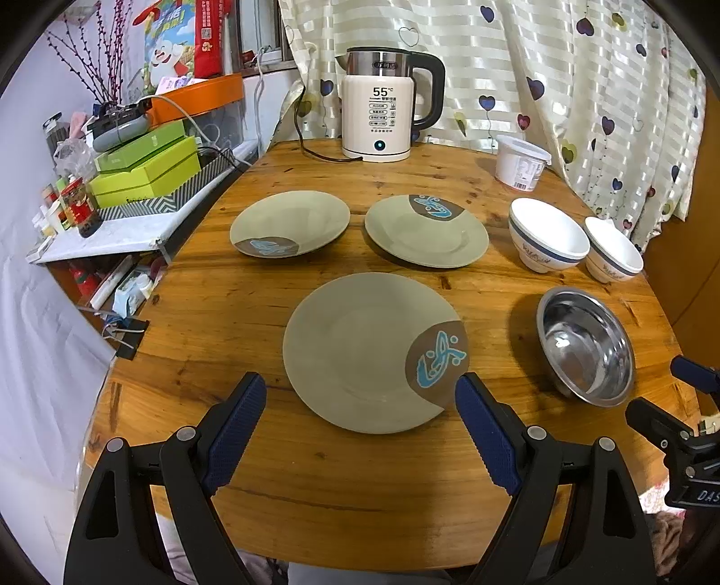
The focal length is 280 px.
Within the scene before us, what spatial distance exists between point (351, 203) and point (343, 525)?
0.378 m

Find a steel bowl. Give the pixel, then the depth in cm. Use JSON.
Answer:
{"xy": [585, 344], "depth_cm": 21.6}

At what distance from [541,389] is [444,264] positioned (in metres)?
0.155

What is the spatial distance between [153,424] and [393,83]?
0.588m

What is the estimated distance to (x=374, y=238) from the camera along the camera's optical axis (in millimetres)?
292

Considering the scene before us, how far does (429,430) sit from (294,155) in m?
0.579

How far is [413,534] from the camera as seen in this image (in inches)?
5.18

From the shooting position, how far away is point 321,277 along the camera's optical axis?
11.11 inches

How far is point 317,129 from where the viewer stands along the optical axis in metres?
0.628

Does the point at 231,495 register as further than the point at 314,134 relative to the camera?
No

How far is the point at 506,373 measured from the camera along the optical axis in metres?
0.208

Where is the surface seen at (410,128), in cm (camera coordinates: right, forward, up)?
(10.6, 47.3, 35.1)

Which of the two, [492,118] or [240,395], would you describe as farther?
[492,118]

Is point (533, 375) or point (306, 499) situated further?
point (533, 375)

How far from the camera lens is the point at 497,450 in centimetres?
6.8

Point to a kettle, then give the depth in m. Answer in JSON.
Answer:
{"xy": [382, 117], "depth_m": 0.425}

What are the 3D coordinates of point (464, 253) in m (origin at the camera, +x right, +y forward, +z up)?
(0.119, 0.288, 0.054)

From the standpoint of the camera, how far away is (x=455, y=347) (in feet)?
0.700

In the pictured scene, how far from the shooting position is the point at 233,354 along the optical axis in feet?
0.732
